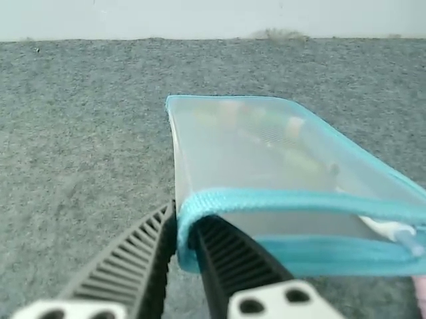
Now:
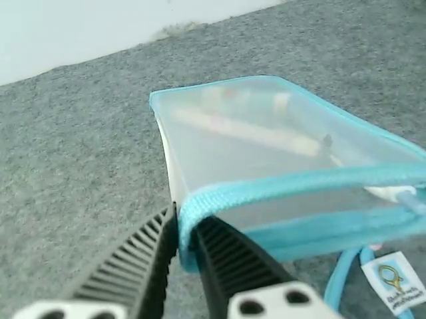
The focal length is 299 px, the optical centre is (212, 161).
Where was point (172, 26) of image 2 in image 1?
[275, 30]
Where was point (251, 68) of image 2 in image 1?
[346, 95]
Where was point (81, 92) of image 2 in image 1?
[174, 68]
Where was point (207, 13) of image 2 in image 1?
[312, 27]
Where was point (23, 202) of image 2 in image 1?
[103, 155]
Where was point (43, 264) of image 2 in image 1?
[112, 219]
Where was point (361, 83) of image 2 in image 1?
out of view
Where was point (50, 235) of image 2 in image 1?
[123, 195]
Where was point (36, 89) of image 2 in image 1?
[131, 51]
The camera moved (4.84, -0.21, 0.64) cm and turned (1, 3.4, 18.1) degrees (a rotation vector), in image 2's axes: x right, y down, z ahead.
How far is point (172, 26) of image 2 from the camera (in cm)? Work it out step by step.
In image 1: (275, 30)
Lens distortion: small
Corrected for the turn = (275, 30) rotated by (-1, -3.4, -18.1) degrees = (214, 27)
Parallax in x = 214 - 172 = 42 px
Pixels from centre = 214 - 212 = 2 px
Depth = (focal length * move right - pixels from centre * move ahead) / parallax = (299 * 4.84 - 2 * 0.64) / 42 = (1447.16 - 1.28) / 42 = 1445.88 / 42 = 34.4 cm
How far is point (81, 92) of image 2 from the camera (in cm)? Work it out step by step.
In image 1: (174, 68)
Lens distortion: small
Corrected for the turn = (174, 68) rotated by (-1, -3.4, -18.1) degrees = (130, 92)
Parallax in x = 130 - 81 = 49 px
Pixels from centre = 130 - 212 = -82 px
Depth = (focal length * move right - pixels from centre * move ahead) / parallax = (299 * 4.84 - (-82) * 0.64) / 49 = (1447.16 - (-52.48)) / 49 = 1499.64 / 49 = 30.6 cm
